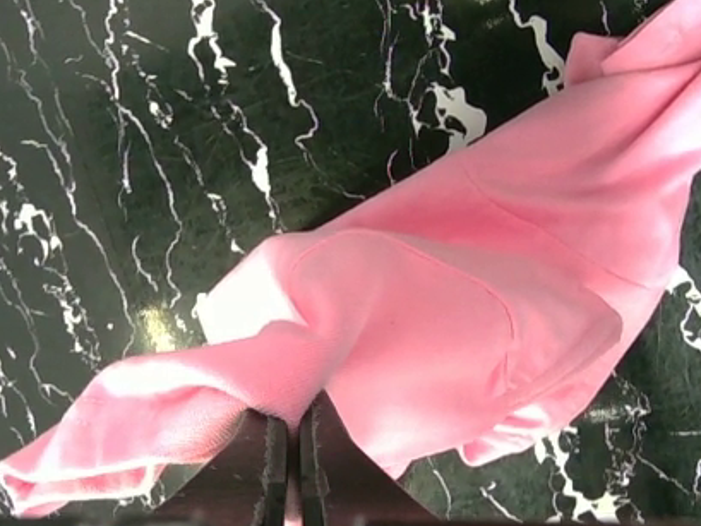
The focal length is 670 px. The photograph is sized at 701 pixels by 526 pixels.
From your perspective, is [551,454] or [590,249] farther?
[551,454]

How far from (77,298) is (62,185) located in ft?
0.273

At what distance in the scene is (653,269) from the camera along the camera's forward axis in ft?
1.160

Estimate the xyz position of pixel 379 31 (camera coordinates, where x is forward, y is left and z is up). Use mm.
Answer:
(389, -16, 130)

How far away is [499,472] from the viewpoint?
425mm

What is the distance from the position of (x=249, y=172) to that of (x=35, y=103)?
16.7cm

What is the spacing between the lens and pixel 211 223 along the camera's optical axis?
0.442 meters

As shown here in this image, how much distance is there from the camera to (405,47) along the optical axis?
387mm

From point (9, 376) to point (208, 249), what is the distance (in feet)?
0.718

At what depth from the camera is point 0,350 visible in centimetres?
51.5

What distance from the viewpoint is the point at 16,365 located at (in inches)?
20.25

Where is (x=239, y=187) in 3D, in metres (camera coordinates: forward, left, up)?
(0.432, 0.072, 0.048)

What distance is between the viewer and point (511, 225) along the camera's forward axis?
13.97 inches

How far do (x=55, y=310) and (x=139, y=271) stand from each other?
8.5cm

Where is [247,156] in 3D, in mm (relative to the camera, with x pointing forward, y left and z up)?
(425, 65, 67)

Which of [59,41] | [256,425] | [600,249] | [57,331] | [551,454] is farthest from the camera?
[57,331]

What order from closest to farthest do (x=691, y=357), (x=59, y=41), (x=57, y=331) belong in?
(x=691, y=357) → (x=59, y=41) → (x=57, y=331)

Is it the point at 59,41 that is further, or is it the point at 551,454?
the point at 59,41

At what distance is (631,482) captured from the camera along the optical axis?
1.328 feet

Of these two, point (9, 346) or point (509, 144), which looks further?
point (9, 346)

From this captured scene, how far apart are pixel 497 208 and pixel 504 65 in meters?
0.081

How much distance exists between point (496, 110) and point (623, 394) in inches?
7.02

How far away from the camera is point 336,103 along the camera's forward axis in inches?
15.90
